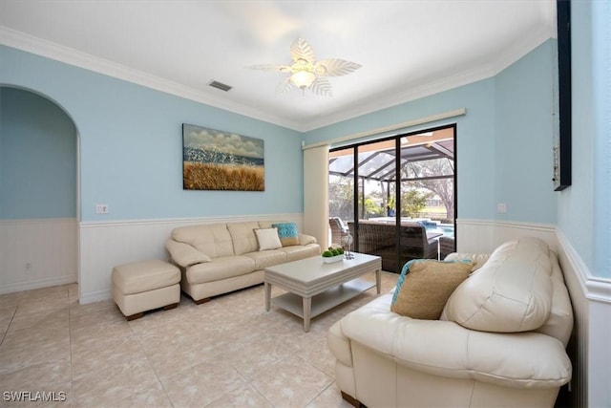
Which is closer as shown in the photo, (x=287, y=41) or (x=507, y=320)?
(x=507, y=320)

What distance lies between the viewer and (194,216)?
3.72m

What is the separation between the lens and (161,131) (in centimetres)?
338

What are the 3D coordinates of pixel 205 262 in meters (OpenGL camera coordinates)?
(-1.21, -0.71, -2.94)

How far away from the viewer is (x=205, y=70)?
3074mm

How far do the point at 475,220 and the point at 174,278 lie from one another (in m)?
3.74

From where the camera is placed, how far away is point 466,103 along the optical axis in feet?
10.4

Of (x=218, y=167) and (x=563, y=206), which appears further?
(x=218, y=167)

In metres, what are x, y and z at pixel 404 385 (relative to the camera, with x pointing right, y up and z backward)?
(0.46, -0.84, -1.13)

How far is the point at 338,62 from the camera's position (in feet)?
7.44

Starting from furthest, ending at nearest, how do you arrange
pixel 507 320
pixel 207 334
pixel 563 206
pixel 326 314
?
pixel 326 314
pixel 207 334
pixel 563 206
pixel 507 320

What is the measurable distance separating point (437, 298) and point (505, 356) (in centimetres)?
33

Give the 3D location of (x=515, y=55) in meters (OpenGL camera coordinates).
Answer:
(2.30, 1.63, -2.66)

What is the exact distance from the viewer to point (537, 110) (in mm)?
2475

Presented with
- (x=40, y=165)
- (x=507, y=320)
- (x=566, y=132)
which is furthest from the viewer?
(x=40, y=165)

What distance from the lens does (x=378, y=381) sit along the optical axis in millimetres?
1221

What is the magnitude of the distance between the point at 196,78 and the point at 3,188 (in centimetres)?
280

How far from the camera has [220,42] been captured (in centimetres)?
252

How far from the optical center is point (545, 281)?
108 cm

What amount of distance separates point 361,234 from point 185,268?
9.50ft

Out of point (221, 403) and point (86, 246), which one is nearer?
point (221, 403)

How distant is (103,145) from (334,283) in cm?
316

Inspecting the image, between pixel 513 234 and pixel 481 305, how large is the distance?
246 centimetres
